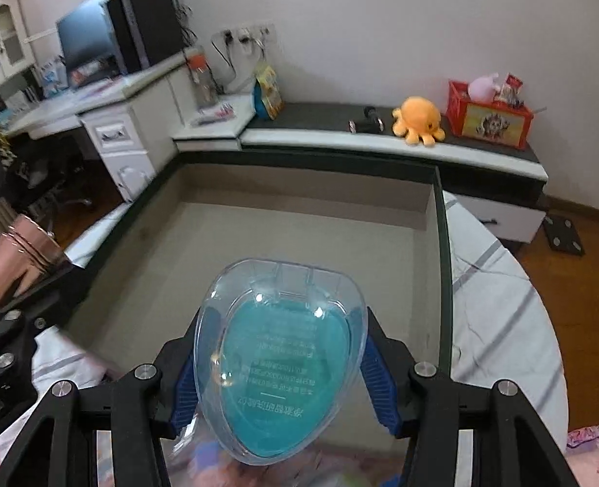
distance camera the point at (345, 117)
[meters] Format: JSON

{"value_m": 1.11}

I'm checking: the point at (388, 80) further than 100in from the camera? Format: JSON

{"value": false}

